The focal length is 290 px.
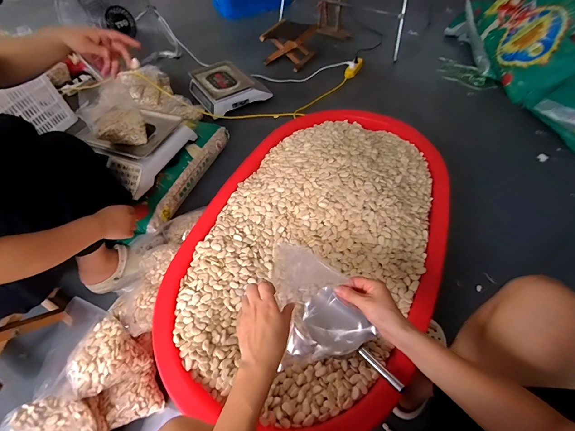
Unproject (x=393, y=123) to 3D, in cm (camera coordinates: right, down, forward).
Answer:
(35.1, -30.5, 97.4)

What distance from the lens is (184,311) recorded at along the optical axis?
0.643 m

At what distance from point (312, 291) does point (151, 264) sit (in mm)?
479

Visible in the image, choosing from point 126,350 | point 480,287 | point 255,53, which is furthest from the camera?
point 255,53

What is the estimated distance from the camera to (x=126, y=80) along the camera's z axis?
53.31 inches

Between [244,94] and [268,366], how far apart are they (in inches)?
52.32

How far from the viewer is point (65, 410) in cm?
63.0

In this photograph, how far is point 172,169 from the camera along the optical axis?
1087 millimetres

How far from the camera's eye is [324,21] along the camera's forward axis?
77.76 inches

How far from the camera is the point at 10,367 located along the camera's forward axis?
81.2 centimetres

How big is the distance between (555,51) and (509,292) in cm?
149.2

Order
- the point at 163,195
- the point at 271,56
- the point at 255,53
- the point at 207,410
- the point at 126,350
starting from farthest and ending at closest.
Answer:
the point at 255,53, the point at 271,56, the point at 163,195, the point at 126,350, the point at 207,410

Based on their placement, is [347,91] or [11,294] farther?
[347,91]

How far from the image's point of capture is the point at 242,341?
43.5 centimetres

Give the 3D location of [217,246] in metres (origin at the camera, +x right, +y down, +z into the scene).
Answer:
(-0.172, 0.076, 0.721)

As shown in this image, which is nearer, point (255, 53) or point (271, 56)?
point (271, 56)

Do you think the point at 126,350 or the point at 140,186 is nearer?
the point at 126,350

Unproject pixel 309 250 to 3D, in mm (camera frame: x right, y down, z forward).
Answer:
(56, 88, 742)

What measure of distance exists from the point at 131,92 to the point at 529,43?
6.267 ft

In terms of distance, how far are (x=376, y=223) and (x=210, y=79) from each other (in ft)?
3.989

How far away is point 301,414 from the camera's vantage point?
0.537 m

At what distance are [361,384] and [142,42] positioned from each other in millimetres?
2002

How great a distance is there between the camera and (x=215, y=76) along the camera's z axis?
150.3 cm
